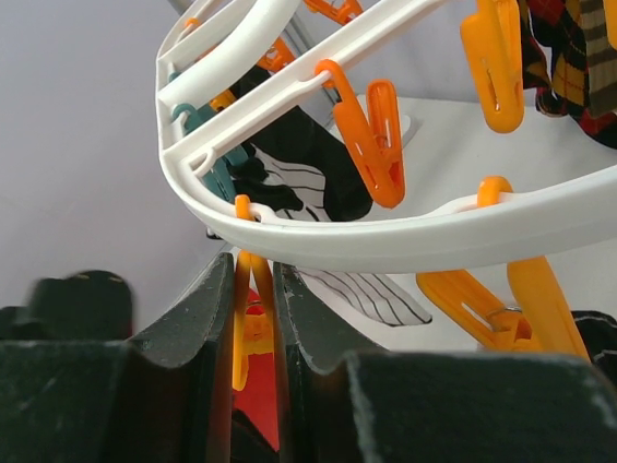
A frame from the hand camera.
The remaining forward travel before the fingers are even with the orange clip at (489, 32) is 7.7 cm.
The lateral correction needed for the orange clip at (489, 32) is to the right.
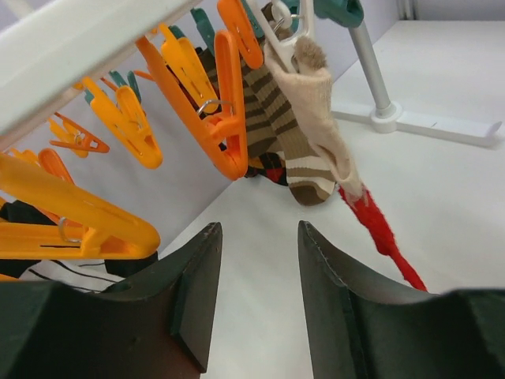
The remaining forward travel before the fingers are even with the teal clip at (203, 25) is 27.2 cm.
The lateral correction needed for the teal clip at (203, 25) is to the left.
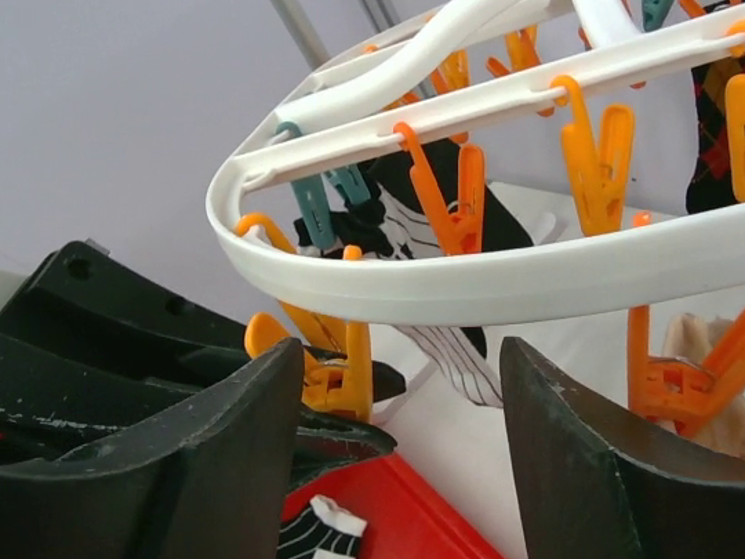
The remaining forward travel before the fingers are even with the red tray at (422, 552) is 4.5 cm.
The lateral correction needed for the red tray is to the right.
